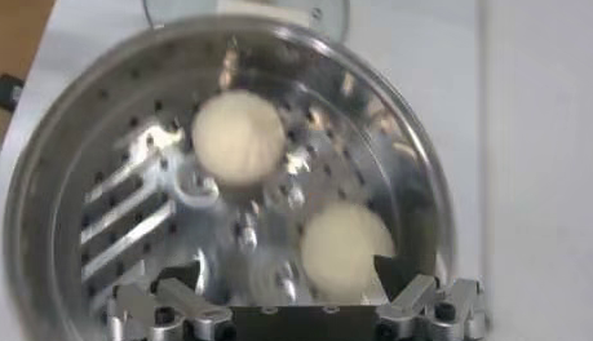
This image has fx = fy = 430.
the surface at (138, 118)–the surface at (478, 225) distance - 43.3 cm
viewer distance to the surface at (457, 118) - 60.3 cm
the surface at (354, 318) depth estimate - 15.9 cm
